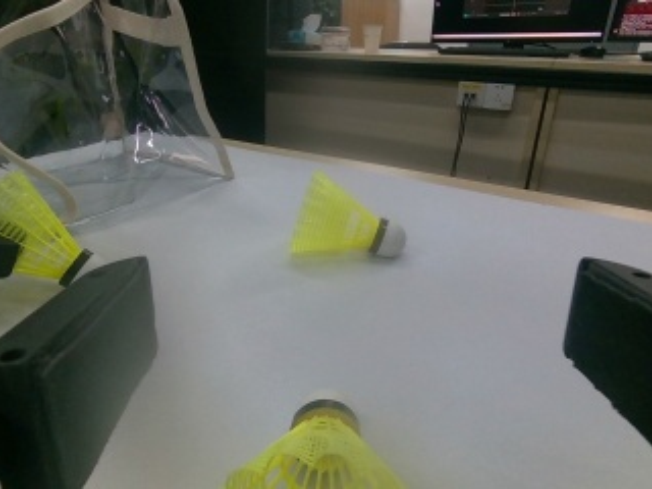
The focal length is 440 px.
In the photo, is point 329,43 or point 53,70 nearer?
point 53,70

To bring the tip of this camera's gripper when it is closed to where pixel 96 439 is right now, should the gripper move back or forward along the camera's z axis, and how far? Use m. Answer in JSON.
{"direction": "back", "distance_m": 0.045}

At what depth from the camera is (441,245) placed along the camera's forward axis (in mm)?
345

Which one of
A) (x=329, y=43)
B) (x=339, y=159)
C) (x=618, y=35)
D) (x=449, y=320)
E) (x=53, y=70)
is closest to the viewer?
(x=449, y=320)

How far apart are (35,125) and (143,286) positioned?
0.314 metres

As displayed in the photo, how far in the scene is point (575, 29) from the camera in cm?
143.5

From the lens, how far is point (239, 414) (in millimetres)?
194

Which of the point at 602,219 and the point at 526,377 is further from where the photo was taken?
the point at 602,219

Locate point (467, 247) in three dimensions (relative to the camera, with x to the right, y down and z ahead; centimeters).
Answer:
(10.9, 0.2, 34.3)

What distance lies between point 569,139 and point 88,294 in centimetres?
150.5

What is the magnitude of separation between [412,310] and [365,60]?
1.320 metres

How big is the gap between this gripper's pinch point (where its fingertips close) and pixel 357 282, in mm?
186

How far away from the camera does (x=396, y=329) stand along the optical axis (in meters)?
0.250

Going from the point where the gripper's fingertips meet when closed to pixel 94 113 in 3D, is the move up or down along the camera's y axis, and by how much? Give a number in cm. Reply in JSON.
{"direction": "up", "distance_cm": 11.7}

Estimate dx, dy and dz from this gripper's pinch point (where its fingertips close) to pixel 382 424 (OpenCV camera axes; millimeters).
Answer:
(17, 71, 78)

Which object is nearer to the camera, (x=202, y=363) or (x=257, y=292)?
(x=202, y=363)

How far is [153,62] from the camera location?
40.4 centimetres

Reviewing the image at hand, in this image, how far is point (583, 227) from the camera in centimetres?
37.7

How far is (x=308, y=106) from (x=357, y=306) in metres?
1.544

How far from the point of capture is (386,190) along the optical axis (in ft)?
1.507

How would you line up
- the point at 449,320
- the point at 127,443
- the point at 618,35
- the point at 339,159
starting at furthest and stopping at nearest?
the point at 618,35, the point at 339,159, the point at 449,320, the point at 127,443

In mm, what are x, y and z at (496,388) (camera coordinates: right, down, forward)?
(80, 68, 210)

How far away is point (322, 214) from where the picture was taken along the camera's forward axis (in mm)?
326

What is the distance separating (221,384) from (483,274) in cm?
19.1

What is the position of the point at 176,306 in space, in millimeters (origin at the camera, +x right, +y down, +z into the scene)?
(-91, 38, 269)

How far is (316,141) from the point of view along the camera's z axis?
1746mm
